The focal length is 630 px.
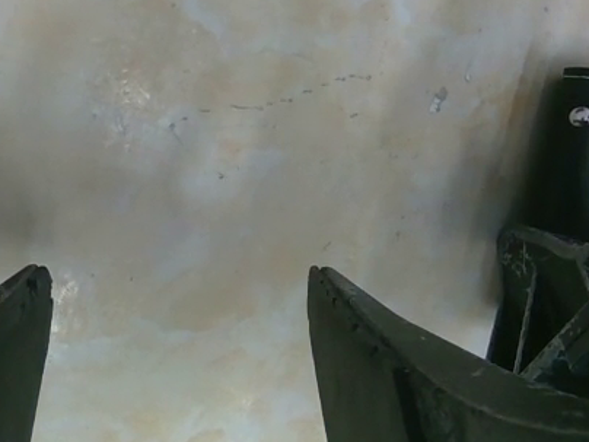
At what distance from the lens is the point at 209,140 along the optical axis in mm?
170

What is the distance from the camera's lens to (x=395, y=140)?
21.1cm

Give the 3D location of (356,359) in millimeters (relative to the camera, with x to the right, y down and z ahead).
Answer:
(10, 24, 115)

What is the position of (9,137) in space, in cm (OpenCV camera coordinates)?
(-6.6, -1.9, 13.8)

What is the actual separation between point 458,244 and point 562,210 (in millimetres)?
38

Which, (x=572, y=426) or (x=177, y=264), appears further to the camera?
(x=177, y=264)

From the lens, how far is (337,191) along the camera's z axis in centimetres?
20.3

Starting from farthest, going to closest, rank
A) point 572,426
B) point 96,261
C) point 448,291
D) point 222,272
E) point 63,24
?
1. point 448,291
2. point 222,272
3. point 96,261
4. point 63,24
5. point 572,426

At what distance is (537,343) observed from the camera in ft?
0.716

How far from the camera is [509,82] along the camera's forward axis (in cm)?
23.5

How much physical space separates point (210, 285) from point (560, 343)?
0.094 meters

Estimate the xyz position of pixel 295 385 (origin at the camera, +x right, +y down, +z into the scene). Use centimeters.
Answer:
(-0.1, 5.6, 21.8)

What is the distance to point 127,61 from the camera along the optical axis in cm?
15.0

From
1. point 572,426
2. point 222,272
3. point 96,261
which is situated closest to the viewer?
point 572,426

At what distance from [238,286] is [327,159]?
0.047m

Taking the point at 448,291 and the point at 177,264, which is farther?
the point at 448,291

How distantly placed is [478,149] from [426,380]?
0.531 feet

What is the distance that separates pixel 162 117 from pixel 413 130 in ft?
0.296

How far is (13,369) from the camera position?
0.108 meters

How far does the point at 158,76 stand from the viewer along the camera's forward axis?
156 mm

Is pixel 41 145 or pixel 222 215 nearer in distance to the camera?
pixel 41 145

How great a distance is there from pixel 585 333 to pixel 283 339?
0.084 metres

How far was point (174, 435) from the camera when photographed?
19.4 centimetres
